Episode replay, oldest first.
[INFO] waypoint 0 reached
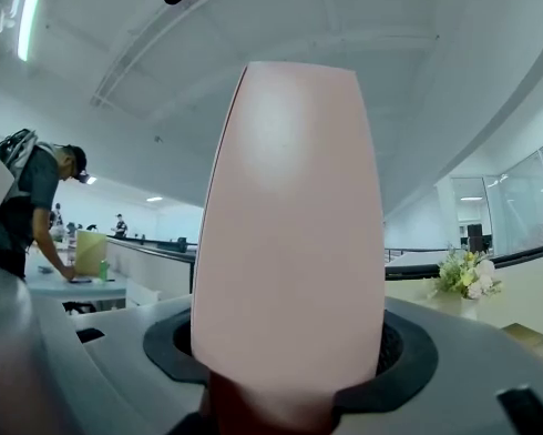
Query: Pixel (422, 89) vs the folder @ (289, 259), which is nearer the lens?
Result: The folder @ (289, 259)
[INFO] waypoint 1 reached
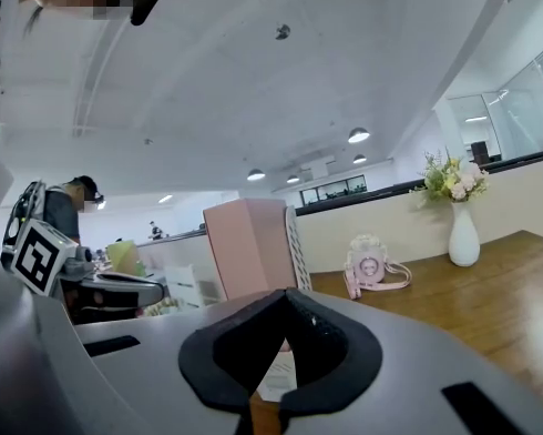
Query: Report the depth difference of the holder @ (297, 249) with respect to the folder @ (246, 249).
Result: About 17.9 centimeters
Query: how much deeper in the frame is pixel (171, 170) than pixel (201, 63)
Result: About 196.3 centimeters
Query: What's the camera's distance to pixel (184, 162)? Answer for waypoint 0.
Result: About 374.5 centimeters
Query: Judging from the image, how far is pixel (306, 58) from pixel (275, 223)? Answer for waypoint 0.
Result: About 289.1 centimeters
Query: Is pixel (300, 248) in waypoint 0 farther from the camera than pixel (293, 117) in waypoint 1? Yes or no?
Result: No
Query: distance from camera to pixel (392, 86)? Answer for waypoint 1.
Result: About 230.0 centimeters
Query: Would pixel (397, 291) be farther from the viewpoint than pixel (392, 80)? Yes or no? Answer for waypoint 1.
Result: No
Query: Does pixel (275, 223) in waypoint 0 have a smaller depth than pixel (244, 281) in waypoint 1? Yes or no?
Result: Yes
